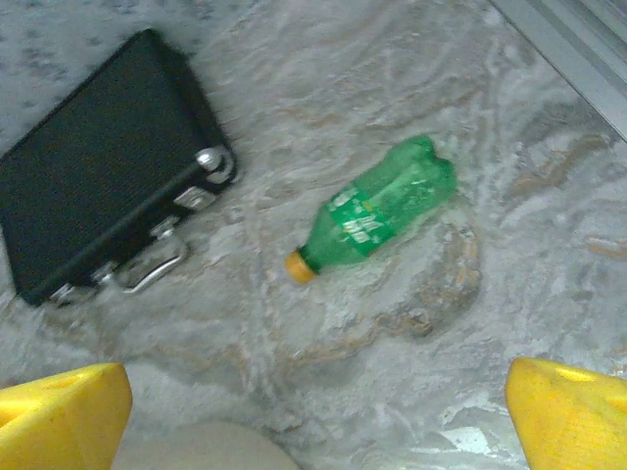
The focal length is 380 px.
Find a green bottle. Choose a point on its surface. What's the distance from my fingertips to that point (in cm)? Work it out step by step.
Where the fingertips would meet: at (319, 380), depth ≈ 9.3 cm
Green bottle: at (379, 203), depth ≈ 30.1 cm
Ahead = object depth - fingertip depth = 30.1 - 9.3 = 20.8 cm
Right of the fingertips ≈ 5.0 cm
Down from the fingertips ≈ -6.1 cm
Total distance = sqrt(ahead^2 + right^2 + down^2) = sqrt(20.8^2 + 5.0^2 + (-6.1)^2) = 22.2 cm
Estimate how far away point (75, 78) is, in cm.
45.3
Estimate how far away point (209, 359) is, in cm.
39.9
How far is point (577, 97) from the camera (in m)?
0.31
